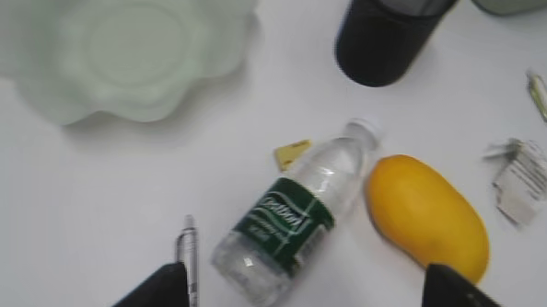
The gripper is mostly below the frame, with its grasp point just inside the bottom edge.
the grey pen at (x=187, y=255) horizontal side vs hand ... left
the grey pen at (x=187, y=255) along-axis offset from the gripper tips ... 7.9 inches
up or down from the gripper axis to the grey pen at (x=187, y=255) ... down
